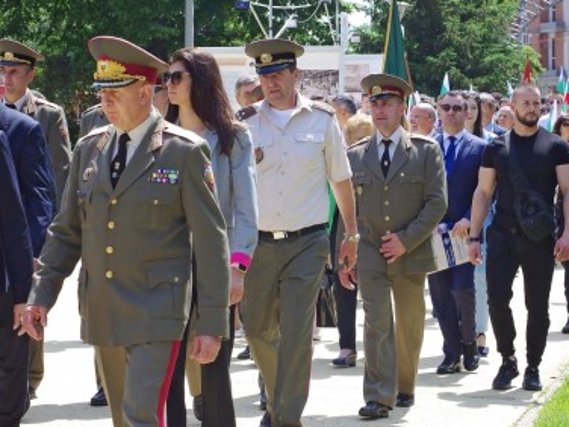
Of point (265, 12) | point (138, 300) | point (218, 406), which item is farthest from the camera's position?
point (265, 12)

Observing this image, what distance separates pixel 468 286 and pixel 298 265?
3423mm

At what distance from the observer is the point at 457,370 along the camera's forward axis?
12.1 m

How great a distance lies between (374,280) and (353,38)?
2601 inches

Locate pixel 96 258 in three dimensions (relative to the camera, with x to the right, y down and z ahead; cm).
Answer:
(-73, 17, 662)

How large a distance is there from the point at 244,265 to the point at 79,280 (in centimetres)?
127

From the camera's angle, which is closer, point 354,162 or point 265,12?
point 354,162

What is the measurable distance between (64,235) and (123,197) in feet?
1.38

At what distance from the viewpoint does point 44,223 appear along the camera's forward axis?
884 cm

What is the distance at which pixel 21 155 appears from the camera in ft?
28.4

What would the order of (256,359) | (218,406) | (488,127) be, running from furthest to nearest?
(488,127)
(256,359)
(218,406)

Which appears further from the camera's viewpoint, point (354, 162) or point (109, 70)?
point (354, 162)

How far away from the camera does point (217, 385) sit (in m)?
7.75

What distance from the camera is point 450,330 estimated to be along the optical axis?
474 inches

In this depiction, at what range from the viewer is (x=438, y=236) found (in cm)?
1199

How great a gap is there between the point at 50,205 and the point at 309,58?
2142 centimetres

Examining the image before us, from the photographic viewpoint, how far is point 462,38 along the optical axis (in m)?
79.2

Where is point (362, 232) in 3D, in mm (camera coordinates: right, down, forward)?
(484, 117, 10526)

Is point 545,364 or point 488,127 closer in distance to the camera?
point 545,364

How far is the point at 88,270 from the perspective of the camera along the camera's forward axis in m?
6.68

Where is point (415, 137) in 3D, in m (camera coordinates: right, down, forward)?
(0.82, -0.48, 10.65)

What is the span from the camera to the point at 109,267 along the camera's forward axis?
6559 millimetres

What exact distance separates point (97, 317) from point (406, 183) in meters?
4.14
